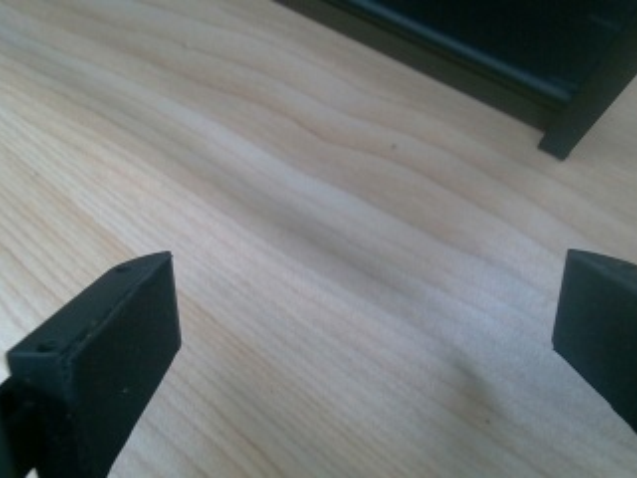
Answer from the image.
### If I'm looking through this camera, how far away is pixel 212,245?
13.7 cm

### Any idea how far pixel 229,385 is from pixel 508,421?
7.7 cm

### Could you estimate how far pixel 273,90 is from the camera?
16.8 cm

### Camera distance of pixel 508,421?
11.7 cm

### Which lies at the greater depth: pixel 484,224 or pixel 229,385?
pixel 484,224

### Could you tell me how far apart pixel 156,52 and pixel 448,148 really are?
12.3 cm

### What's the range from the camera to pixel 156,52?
17.6 cm

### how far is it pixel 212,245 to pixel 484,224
9.0 cm

